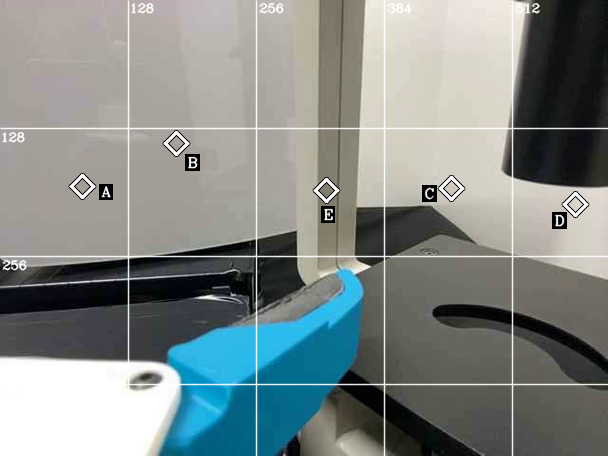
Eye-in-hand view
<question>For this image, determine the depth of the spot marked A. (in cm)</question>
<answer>32.3 cm</answer>
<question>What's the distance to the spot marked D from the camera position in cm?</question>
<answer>52.2 cm</answer>
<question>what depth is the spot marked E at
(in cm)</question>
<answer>28.2 cm</answer>
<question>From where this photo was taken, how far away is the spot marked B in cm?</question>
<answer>33.6 cm</answer>
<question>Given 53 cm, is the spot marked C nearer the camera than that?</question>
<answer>nope</answer>
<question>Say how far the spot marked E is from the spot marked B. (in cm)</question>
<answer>13.3 cm</answer>
